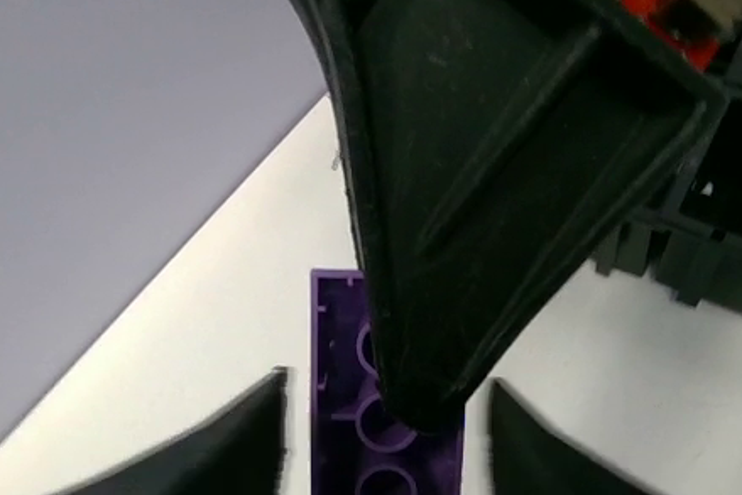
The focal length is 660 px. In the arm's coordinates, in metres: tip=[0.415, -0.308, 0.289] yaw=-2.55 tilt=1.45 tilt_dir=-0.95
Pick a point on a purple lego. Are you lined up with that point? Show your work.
Purple lego: at (384, 478)
Going straight down, the gripper lands at: (384, 388)
Offset right in the picture: about 0.001 m
Offset up in the picture: about -0.021 m
Picture right, in the arm's axes = (cos(yaw), sin(yaw)) = (cos(-2.55), sin(-2.55)) = (-0.830, -0.558)
Picture up, in the arm's axes = (-sin(yaw), cos(yaw)) = (0.558, -0.830)
Move = offset right * picture right + offset up * picture up = 0.001 * (-0.830, -0.558) + (-0.021) * (0.558, -0.830) = (-0.013, 0.017) m
New position = tip + move = (0.415, -0.308) + (-0.013, 0.017) = (0.402, -0.291) m
Distance to move = sqrt((-0.013)^2 + 0.017^2) = 0.021 m
Lined up (within 0.02 m)? 0.021 >= 0.02, so no
